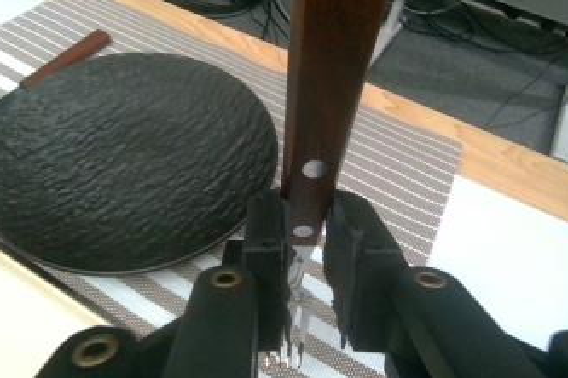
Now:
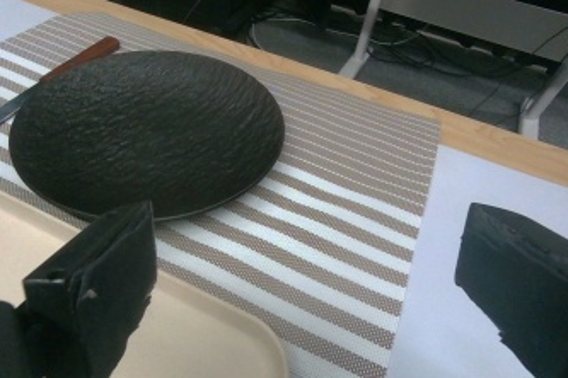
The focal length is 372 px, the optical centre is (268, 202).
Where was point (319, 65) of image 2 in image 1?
hidden
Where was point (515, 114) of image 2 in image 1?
[558, 99]
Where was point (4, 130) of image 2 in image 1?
out of view
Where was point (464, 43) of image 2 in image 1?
[510, 14]
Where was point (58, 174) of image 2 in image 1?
[25, 207]
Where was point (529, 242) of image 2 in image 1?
on the gripper
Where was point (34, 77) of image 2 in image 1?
[16, 78]
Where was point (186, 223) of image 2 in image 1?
[160, 267]
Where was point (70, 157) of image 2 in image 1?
[41, 184]
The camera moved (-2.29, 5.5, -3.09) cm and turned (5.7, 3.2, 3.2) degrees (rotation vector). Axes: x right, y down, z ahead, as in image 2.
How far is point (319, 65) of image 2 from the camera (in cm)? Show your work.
Match in image 1: hidden, so can't triangulate
Estimated depth ≈ 164.2 cm
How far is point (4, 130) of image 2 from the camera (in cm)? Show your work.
Match in image 1: out of view, so can't triangulate
Estimated depth ≈ 30.2 cm
